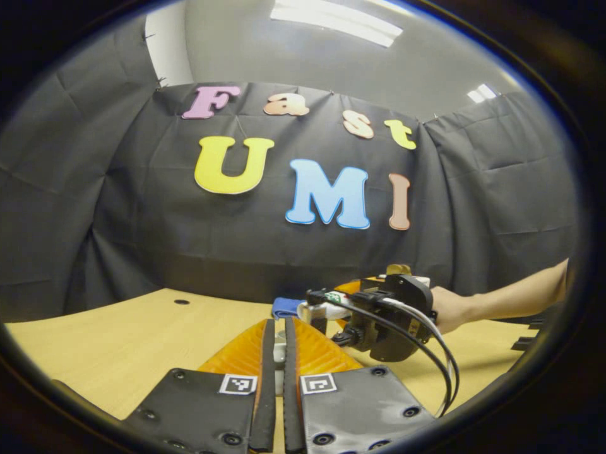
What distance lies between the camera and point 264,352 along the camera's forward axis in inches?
3.31

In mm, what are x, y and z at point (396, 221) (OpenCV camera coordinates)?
(471, -37, 931)

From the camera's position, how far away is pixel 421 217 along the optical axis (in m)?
0.98

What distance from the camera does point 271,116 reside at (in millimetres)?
941

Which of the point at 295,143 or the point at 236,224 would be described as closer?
the point at 236,224

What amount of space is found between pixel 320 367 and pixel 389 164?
45.06 inches

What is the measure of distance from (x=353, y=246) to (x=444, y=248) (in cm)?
60.5

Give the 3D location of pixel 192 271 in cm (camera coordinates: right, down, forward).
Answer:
(-46.6, 21.5, 74.2)

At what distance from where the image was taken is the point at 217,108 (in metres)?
0.90

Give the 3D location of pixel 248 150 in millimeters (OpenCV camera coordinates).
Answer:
(-248, -417, 867)

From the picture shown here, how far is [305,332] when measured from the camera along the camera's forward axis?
11.3 centimetres

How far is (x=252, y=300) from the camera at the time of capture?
783mm

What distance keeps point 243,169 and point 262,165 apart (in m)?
0.09

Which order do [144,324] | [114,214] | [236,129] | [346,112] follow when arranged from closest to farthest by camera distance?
[144,324] → [114,214] → [236,129] → [346,112]

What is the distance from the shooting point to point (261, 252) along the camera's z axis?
78.7 centimetres

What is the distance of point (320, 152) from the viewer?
36.74 inches

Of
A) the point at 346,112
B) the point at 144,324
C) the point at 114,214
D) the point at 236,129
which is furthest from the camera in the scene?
the point at 346,112

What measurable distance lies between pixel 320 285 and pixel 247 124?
3.172 feet

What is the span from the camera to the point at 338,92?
113.8cm

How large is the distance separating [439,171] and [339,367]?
1.38 meters

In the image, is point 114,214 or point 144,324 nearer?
point 144,324

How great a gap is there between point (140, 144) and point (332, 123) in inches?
41.96

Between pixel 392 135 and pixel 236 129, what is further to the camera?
pixel 392 135
